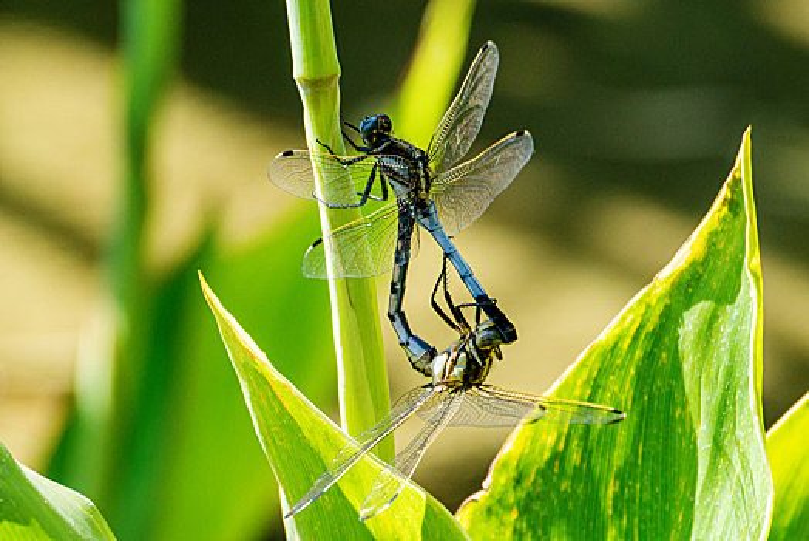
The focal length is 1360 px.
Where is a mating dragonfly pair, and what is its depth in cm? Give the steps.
Pixel: (394, 251)
Endpoints: (385, 116), (399, 492)
Span in the image = sqrt((399 - 385)^2 + (492 - 116)^2) = 376 px
Actual span: about 7.6 cm
Distance = focal length * actual span / span in the image = 1360 * 7.6 / 376 = 27.5 cm
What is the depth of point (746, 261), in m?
0.265
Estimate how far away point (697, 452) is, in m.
0.271
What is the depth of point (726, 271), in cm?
27.4
